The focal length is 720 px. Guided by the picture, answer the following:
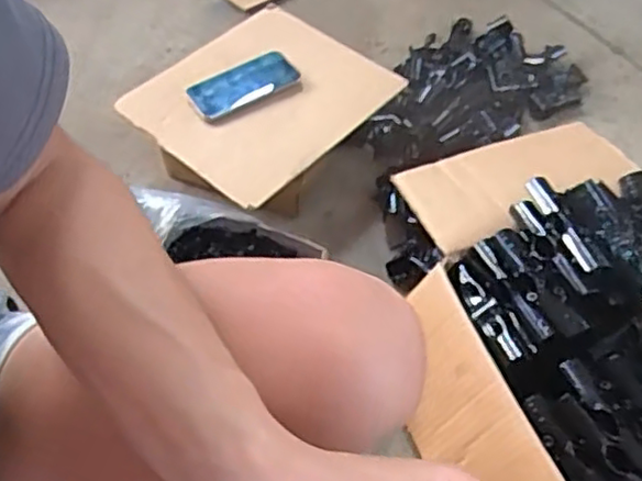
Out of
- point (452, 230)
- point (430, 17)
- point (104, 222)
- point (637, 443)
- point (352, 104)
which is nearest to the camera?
point (104, 222)

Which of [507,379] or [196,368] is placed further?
[507,379]

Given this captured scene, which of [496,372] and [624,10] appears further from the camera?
[624,10]

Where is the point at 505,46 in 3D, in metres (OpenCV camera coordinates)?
(0.282, -0.298, 1.101)

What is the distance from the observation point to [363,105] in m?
0.964

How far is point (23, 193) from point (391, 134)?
2.351 ft

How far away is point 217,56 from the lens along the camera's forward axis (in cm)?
101.7

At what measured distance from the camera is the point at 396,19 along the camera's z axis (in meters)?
1.196

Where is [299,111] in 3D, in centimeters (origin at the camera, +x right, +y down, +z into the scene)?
(-2.9, -17.4, 96.0)

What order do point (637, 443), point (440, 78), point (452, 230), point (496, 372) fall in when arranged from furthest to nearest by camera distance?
1. point (440, 78)
2. point (452, 230)
3. point (496, 372)
4. point (637, 443)

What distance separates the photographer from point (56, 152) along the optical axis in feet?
1.297

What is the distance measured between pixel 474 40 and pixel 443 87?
0.126 meters

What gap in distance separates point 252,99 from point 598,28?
64.6cm

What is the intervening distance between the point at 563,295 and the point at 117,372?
0.485 meters

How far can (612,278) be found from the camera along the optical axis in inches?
27.17

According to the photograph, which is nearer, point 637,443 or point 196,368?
point 196,368

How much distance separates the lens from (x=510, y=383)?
68.2 cm

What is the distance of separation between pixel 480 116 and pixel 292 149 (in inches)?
11.32

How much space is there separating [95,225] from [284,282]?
0.106 m

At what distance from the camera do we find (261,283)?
1.305ft

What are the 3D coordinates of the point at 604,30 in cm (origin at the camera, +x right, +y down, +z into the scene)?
(47.5, -35.4, 120.9)

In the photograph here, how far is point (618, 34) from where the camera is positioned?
1.202 meters

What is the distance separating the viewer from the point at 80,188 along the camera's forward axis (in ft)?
1.257
